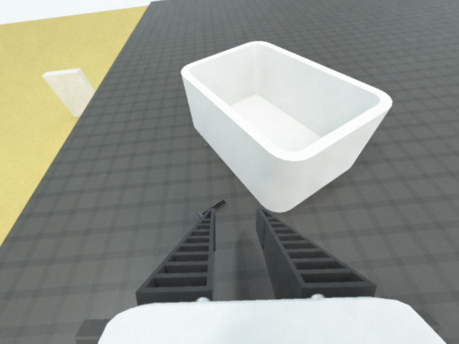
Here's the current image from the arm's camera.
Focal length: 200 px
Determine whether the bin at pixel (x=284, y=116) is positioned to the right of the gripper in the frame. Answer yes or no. yes
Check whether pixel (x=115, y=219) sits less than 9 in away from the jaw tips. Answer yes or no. yes
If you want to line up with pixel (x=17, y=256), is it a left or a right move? left
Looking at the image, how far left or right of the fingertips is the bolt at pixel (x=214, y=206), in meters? 0.014 m left
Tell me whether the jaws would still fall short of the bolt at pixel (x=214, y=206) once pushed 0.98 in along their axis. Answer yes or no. yes
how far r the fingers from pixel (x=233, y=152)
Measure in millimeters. approximately 73 mm
